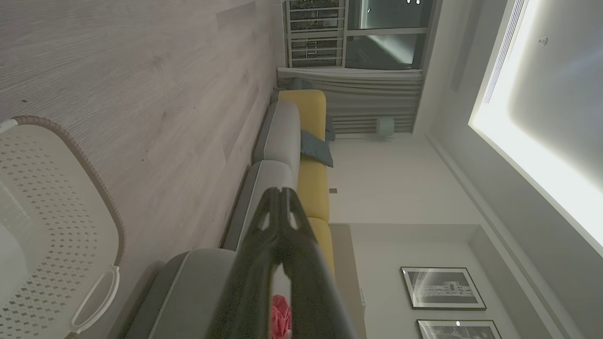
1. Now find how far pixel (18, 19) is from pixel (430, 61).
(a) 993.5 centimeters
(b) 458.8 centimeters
(b) 458.8 centimeters
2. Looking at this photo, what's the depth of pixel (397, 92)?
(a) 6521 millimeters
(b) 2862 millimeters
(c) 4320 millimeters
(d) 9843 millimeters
(c) 4320 millimeters
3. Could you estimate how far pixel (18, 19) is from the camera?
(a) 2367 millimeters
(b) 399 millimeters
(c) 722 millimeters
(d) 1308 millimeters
(b) 399 millimeters
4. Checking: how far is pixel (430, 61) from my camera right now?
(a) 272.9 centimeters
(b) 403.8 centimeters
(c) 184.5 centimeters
(b) 403.8 centimeters
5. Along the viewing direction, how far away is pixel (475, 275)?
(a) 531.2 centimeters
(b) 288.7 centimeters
(b) 288.7 centimeters
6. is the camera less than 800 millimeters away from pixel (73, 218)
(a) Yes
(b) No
(a) Yes
